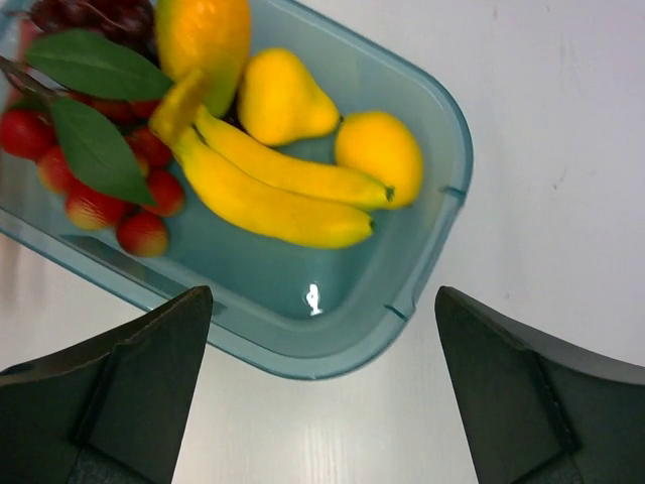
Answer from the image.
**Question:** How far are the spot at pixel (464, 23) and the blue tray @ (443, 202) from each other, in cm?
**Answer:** Around 23.1 centimeters, point to point.

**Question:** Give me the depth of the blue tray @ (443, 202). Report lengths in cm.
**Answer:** About 29.5 centimeters.

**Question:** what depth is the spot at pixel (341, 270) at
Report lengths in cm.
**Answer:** Somewhere near 35.5 centimeters.

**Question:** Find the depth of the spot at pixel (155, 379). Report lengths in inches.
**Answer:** 4.0 inches.

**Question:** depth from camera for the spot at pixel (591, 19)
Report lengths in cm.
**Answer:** About 41.7 centimeters from the camera.

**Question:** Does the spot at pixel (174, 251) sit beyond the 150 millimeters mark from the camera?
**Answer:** yes

